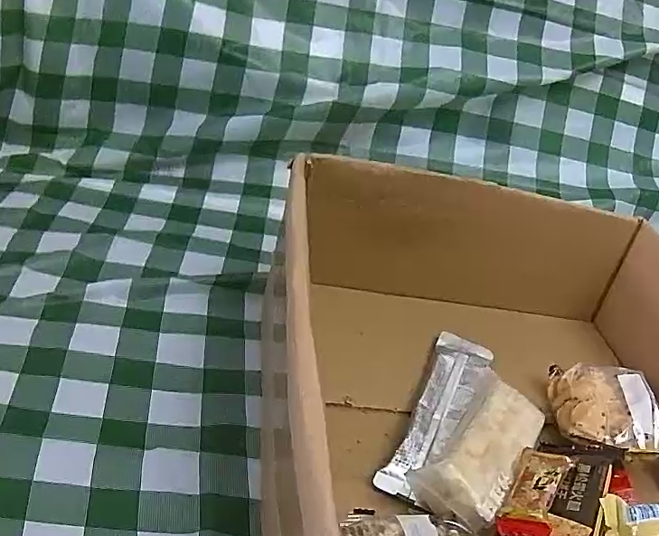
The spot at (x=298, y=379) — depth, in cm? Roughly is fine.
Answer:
26 centimeters
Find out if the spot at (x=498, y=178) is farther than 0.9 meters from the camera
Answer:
No
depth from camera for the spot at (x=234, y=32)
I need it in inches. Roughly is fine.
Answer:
25 inches
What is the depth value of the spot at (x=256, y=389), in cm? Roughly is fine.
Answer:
44 centimeters
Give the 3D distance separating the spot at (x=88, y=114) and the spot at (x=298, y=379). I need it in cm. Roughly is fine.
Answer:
52 centimeters
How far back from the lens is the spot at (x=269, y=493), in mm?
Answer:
322 millimeters
